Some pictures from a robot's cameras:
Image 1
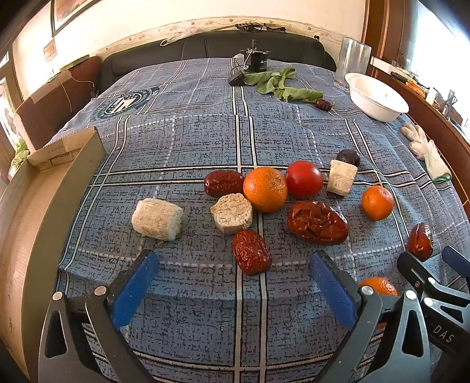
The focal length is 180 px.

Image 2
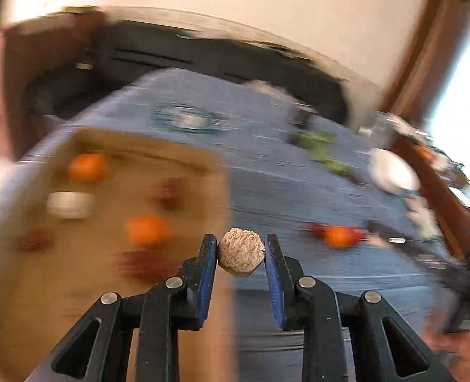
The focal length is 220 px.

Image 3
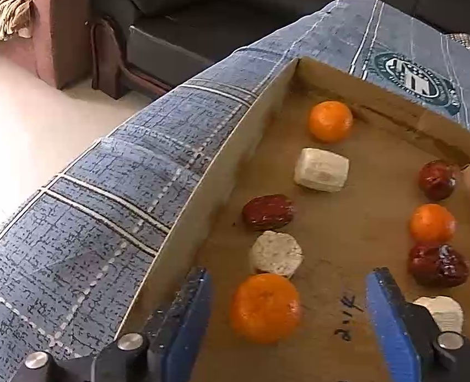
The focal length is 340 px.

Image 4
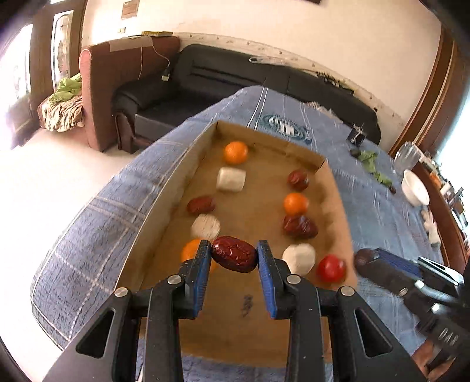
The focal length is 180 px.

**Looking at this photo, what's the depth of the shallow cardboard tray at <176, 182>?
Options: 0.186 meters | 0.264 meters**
0.186 meters

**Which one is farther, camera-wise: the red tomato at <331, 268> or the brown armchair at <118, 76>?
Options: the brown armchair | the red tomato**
the brown armchair

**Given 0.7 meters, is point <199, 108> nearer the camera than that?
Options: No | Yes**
No

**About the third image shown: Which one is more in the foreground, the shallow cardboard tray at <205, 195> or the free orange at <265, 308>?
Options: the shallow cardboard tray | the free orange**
the free orange

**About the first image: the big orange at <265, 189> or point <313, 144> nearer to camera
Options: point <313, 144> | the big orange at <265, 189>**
the big orange at <265, 189>

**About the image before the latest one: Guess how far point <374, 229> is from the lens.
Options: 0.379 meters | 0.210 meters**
0.210 meters

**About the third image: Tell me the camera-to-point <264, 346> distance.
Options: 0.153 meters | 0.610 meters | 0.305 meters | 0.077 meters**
0.153 meters

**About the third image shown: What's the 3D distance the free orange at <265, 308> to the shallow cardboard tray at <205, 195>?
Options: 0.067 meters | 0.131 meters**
0.067 meters

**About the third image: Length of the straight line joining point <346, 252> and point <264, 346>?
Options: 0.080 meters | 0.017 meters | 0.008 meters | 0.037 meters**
0.080 meters

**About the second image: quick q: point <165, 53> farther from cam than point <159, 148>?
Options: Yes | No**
Yes

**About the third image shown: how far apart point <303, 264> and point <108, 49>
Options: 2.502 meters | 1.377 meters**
1.377 meters

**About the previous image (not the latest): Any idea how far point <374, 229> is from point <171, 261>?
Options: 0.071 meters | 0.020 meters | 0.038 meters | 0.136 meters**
0.136 meters

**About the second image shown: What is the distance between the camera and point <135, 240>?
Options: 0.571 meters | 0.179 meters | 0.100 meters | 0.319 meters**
0.179 meters

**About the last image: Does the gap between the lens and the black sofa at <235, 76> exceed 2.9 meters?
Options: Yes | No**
No

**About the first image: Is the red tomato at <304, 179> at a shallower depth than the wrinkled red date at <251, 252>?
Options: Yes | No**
No

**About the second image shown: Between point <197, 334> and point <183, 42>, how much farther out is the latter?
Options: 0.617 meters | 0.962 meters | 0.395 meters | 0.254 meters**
0.962 meters

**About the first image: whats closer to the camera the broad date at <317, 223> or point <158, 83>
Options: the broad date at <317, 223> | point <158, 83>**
the broad date at <317, 223>

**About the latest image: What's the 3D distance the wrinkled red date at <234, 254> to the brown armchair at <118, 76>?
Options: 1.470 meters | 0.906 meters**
1.470 meters

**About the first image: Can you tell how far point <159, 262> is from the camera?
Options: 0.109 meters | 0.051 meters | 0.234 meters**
0.109 meters

